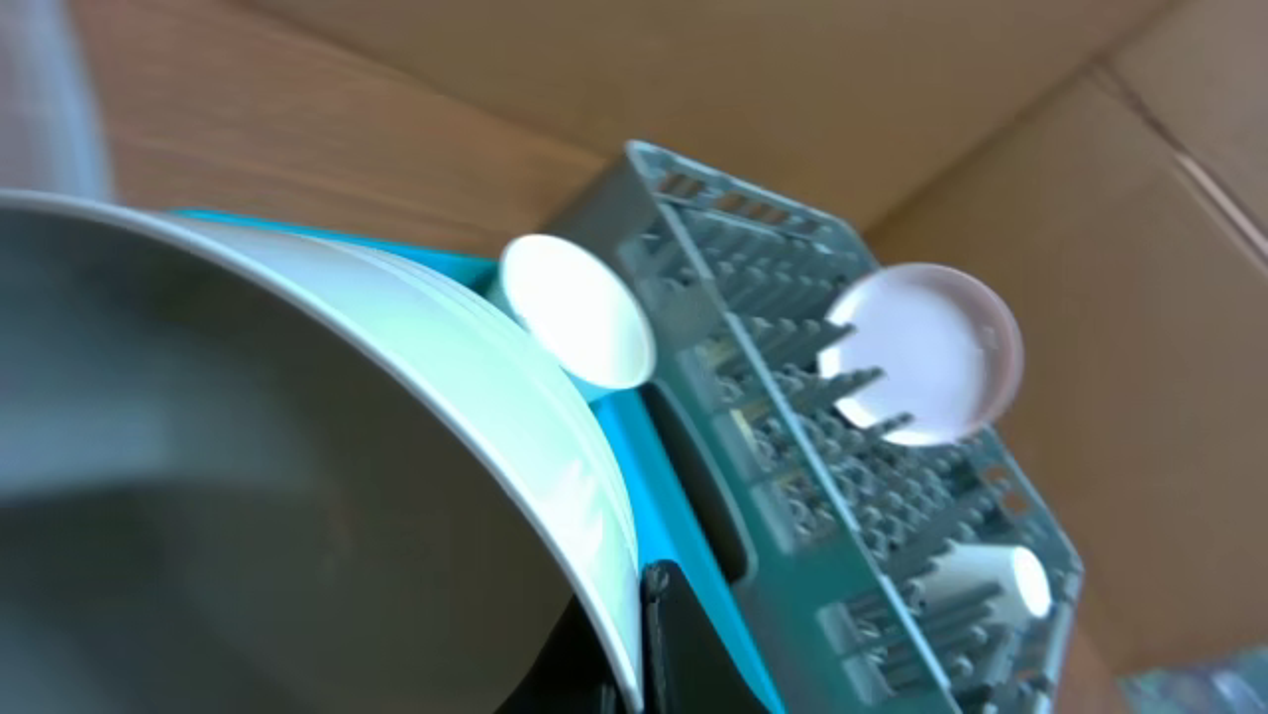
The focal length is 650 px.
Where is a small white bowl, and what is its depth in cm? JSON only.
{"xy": [940, 336], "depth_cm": 66.2}
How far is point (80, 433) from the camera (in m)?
0.106
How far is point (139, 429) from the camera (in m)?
0.111
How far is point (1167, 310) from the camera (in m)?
0.883
